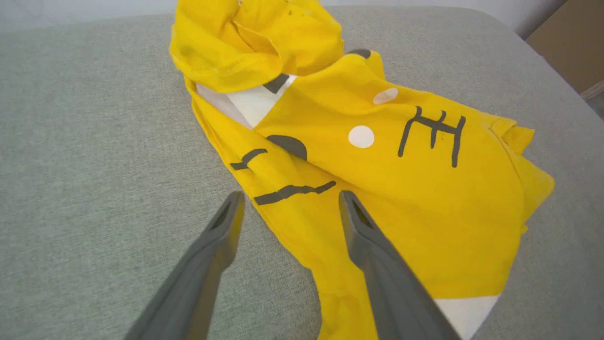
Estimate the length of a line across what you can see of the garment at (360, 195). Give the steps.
Actual size ≈ 24.4 cm
Edges: (191, 95), (505, 281)
Size in the image = sqrt((505 - 191)^2 + (281 - 95)^2) = 365 px
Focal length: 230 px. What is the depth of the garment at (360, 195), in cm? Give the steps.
Depth = focal length * actual size / size in the image = 230 * 24.4 / 365 = 15.4 cm
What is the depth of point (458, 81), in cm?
28.7
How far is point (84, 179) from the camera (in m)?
0.145
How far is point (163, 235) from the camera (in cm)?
13.8
